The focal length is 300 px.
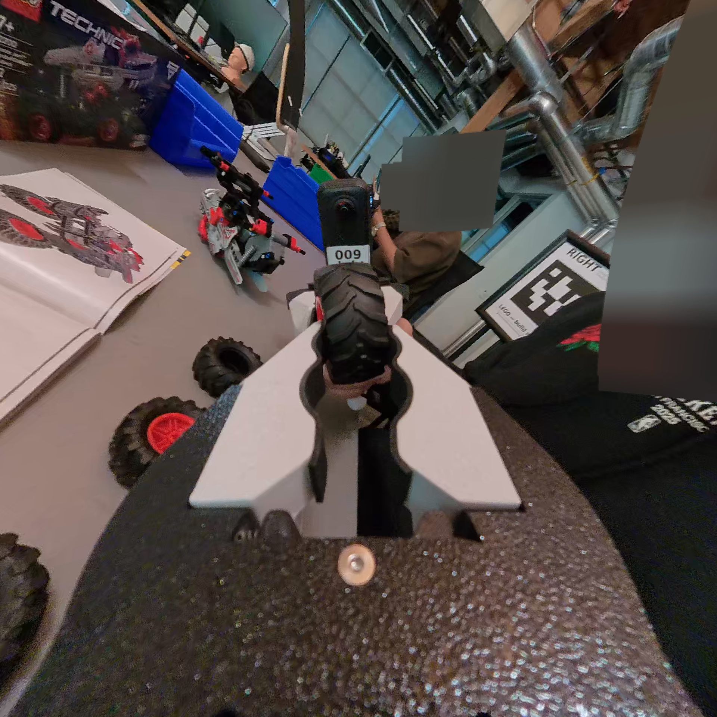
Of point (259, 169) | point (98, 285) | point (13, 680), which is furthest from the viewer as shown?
point (259, 169)

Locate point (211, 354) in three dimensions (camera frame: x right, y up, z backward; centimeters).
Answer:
(-11.7, 0.3, -23.9)

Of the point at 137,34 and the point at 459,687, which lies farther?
the point at 137,34

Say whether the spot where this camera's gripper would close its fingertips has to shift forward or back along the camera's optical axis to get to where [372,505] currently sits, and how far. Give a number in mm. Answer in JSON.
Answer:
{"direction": "forward", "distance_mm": 132}

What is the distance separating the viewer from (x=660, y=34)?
6.008ft

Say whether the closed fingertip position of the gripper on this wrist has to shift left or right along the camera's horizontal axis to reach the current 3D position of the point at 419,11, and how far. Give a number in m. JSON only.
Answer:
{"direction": "right", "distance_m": 0.825}

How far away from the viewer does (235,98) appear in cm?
334.7

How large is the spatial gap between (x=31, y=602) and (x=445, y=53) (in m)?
5.939

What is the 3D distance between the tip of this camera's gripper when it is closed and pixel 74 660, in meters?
0.130

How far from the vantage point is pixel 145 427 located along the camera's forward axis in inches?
6.67

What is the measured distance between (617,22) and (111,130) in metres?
4.239

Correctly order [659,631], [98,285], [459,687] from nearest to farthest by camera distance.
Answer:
[459,687] → [659,631] → [98,285]

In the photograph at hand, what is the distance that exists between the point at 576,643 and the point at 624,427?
23.7 centimetres

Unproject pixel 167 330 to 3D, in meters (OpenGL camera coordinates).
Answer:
(-0.165, 0.024, -0.259)

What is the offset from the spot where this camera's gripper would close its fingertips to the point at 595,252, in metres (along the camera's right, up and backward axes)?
(0.587, 0.249, -0.592)

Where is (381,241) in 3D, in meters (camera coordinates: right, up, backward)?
(0.101, 0.512, -1.319)

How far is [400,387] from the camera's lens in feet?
0.336

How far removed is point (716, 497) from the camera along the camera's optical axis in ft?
0.552

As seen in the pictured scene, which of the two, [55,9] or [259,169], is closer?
[55,9]

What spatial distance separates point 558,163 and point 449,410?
429.7cm

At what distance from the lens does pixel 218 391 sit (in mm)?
241

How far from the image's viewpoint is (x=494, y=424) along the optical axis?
0.269ft

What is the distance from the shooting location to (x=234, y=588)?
47 millimetres

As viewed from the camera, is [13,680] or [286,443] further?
[13,680]

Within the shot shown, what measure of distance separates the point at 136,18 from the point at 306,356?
0.534 meters

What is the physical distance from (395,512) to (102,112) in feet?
1.777

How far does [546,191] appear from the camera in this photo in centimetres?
368.9
